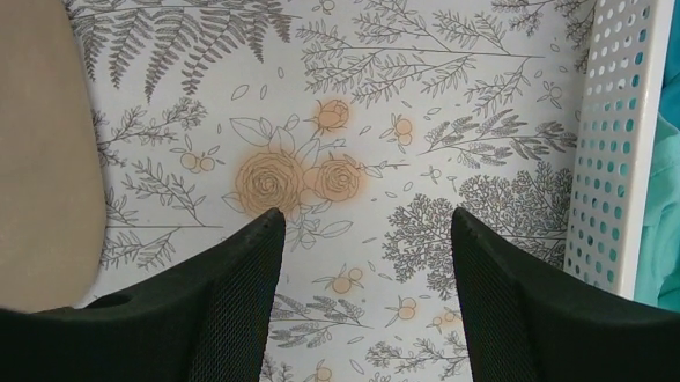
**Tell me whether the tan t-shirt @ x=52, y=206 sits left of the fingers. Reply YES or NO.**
YES

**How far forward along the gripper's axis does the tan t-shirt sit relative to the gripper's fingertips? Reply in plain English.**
The forward offset of the tan t-shirt from the gripper's fingertips along the gripper's axis is 2in.

